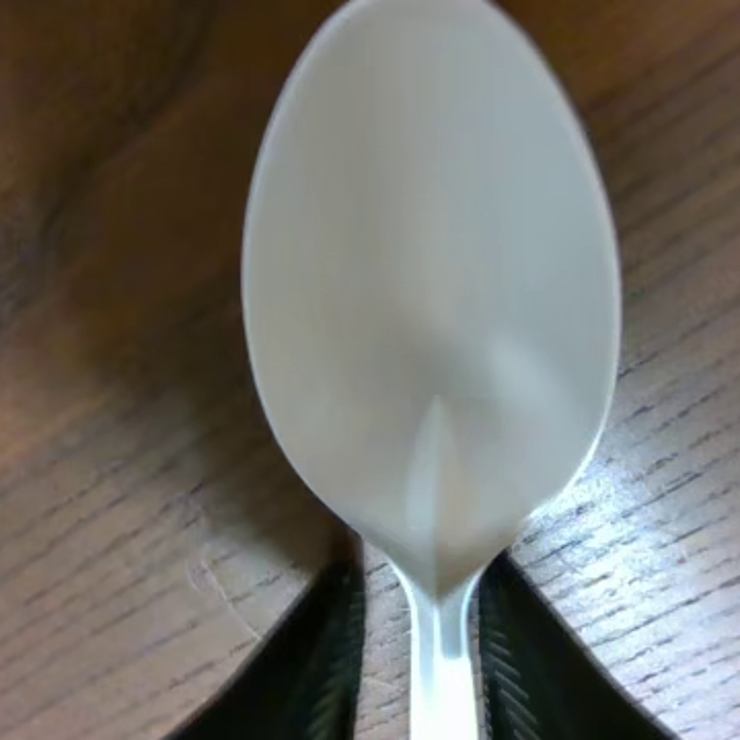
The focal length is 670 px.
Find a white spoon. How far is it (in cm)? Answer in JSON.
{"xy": [430, 290], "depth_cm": 7.2}
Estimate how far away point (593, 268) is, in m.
0.072
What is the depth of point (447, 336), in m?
0.074
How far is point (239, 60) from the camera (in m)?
0.065
